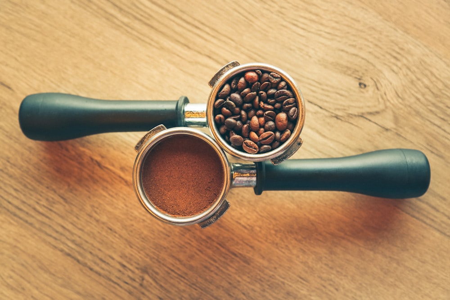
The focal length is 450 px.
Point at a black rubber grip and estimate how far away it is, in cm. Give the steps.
Location: (352, 174)
Opposite edges: (257, 176), (430, 173)
Apparent size = √((430 - 257)² + (176 - 173)²) = 173 px
Actual size ≈ 12.4 cm
Distance = focal length · actual size / apparent size = 450 · 12.4 / 173 = 32.3 cm
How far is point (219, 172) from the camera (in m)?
0.30
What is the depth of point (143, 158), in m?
0.30
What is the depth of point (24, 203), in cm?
36.5
